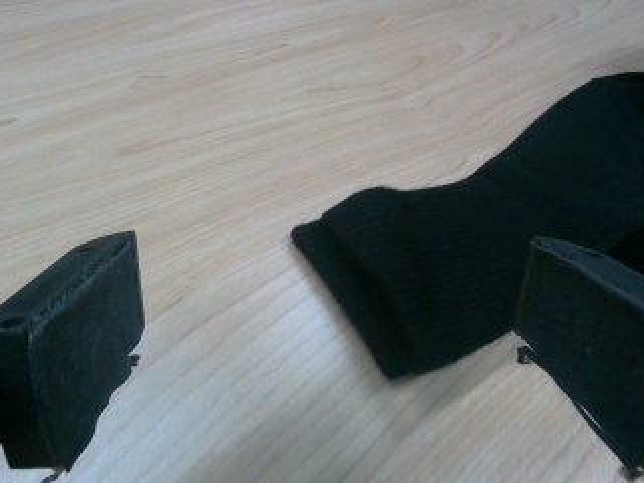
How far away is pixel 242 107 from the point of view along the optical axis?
24.5 cm

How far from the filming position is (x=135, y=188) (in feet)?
0.632

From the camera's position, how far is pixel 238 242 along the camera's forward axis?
0.179 meters

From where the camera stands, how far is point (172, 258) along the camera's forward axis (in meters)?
0.169

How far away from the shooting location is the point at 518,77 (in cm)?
31.0

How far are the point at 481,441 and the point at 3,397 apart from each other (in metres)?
0.130

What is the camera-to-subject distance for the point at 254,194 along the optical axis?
0.655 ft

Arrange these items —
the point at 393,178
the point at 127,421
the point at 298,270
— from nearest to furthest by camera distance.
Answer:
the point at 127,421 → the point at 298,270 → the point at 393,178

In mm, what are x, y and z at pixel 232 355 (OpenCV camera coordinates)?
(-31, 38, 146)

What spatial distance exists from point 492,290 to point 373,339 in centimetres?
5.0

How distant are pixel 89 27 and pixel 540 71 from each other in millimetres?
318

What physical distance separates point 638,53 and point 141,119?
0.381 m

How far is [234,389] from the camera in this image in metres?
0.138

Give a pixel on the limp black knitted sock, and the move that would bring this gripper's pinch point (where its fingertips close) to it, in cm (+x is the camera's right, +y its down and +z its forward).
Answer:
[508, 232], offset (7.7, -1.1, 7.6)

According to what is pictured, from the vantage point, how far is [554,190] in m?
0.211

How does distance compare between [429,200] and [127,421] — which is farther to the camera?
[429,200]

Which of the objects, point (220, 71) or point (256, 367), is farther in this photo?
point (220, 71)

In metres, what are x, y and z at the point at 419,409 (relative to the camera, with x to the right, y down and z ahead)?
(0.031, 0.054, 0.143)
